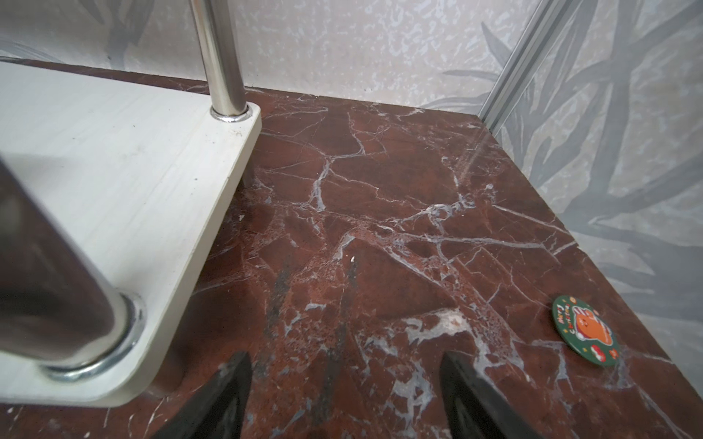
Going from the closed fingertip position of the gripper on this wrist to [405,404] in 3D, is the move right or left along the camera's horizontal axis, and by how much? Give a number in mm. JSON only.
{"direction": "right", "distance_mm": 39}

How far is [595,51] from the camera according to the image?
306 mm

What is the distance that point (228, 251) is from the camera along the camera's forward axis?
0.193 m

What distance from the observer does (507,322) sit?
191 mm

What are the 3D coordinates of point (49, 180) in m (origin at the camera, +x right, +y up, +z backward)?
(-0.154, 0.020, -0.130)

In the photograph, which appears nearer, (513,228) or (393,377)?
(393,377)

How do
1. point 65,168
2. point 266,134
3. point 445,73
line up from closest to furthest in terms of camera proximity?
point 65,168, point 266,134, point 445,73

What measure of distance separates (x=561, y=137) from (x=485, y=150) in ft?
0.329

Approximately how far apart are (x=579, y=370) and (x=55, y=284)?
0.282 meters

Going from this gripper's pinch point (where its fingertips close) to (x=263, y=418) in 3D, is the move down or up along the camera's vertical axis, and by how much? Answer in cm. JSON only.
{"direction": "down", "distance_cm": 5.0}

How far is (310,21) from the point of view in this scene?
34.8 centimetres

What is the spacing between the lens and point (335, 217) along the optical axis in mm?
232

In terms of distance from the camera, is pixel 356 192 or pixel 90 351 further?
pixel 356 192

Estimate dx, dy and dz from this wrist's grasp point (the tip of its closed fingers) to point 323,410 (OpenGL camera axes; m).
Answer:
(-0.009, -0.050, -0.046)

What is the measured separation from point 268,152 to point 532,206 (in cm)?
30.9

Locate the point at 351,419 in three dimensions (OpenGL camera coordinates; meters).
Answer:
(0.005, -0.105, -0.140)

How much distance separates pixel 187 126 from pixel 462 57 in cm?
41.2

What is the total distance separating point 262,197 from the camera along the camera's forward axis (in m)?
0.233

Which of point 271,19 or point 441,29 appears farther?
point 441,29

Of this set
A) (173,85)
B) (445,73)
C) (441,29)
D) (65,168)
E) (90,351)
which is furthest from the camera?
(445,73)

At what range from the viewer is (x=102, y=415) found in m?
0.126

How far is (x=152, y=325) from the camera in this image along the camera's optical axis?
0.095 meters

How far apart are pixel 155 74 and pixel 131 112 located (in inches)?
10.77

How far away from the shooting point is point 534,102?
38.1cm

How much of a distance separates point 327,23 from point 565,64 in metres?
0.332

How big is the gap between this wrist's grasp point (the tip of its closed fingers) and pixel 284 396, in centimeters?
7.2

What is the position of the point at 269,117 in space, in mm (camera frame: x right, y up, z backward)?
(-95, 126, -321)
